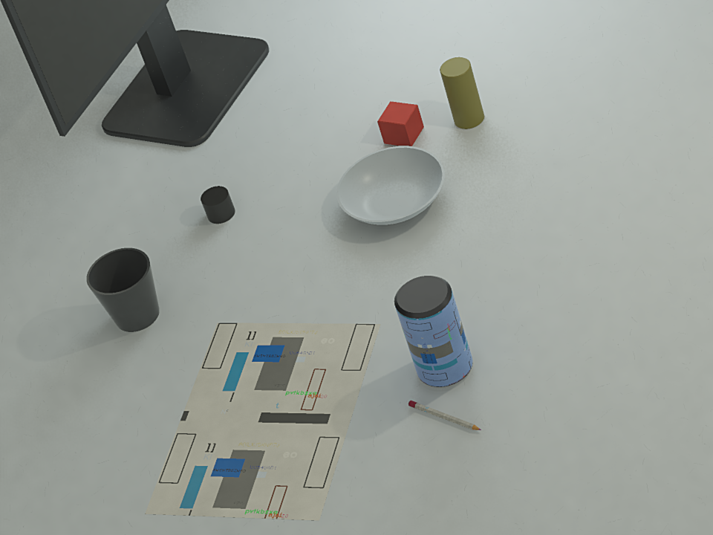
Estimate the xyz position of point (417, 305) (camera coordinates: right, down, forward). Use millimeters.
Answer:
(68, 42, 2499)

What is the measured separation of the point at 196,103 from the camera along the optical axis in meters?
3.05

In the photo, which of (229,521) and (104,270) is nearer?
(229,521)

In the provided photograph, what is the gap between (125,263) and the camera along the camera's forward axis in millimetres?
2771

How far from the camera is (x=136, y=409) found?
266.7 centimetres

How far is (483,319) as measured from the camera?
263.3cm

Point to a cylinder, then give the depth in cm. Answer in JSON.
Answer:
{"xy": [217, 204], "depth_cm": 285.0}

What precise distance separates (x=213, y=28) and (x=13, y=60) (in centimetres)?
30.0

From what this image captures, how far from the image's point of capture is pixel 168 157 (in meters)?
3.00

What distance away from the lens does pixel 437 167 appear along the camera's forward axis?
9.216 feet

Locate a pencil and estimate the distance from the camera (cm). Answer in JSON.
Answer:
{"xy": [443, 415], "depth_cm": 253.1}

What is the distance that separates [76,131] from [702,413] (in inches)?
41.24

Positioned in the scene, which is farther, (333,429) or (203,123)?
(203,123)

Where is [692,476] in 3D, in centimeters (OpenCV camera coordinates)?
(35.6, 22.2, 238.9)

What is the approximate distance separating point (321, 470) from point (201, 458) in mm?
151

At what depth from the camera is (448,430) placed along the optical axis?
2.52 meters

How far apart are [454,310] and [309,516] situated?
0.28 metres

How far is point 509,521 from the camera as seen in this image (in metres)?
2.41
